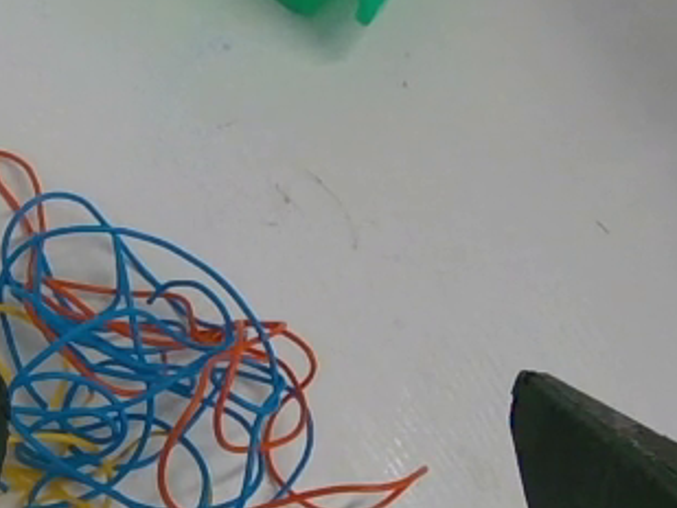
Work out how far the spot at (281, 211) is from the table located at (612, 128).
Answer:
They're about 0.178 meters apart.
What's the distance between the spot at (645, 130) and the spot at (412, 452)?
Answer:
Somewhere around 0.213 meters.
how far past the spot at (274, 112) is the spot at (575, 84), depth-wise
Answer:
The spot at (575, 84) is farther by 0.079 meters.
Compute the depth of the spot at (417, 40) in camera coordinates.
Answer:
Its depth is about 0.381 meters.
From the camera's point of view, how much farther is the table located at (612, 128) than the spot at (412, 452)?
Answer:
Around 0.122 meters, I think.
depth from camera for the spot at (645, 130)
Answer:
It's roughly 0.413 meters from the lens.
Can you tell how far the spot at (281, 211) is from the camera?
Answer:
0.308 meters from the camera.
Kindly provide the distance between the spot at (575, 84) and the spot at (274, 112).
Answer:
Roughly 0.156 meters in a straight line.
